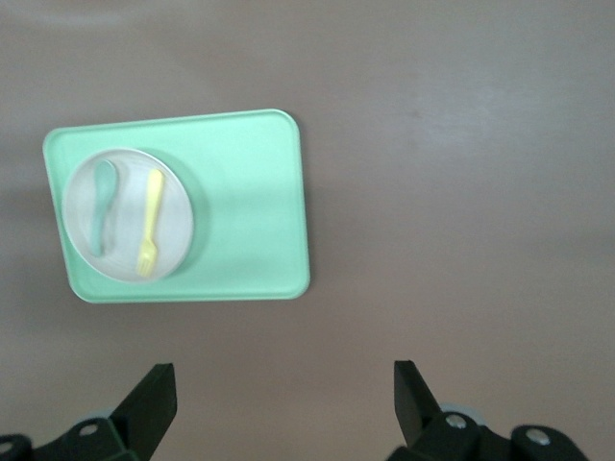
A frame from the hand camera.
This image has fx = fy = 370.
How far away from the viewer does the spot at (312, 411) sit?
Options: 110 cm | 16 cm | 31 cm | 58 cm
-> 58 cm
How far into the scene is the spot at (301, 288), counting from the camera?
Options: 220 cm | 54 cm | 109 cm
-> 54 cm
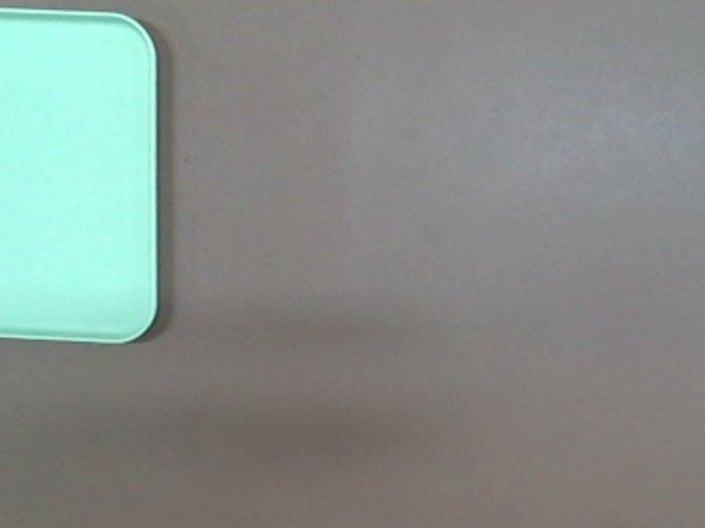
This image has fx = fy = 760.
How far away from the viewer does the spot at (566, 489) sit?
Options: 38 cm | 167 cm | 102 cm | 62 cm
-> 62 cm
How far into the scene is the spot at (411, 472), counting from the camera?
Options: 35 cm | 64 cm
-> 64 cm
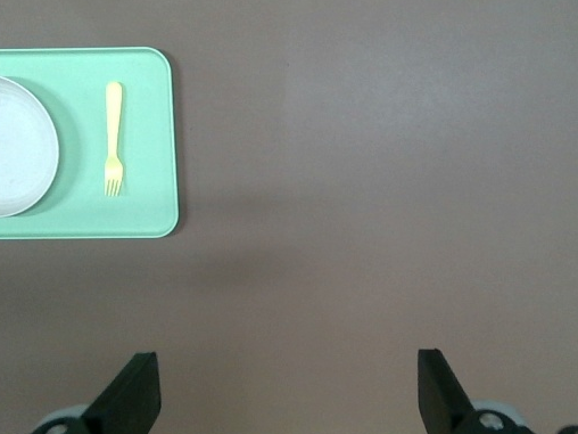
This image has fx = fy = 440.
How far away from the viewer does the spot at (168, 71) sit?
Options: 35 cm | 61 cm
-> 61 cm
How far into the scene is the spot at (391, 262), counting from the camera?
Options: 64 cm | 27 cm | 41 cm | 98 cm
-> 64 cm
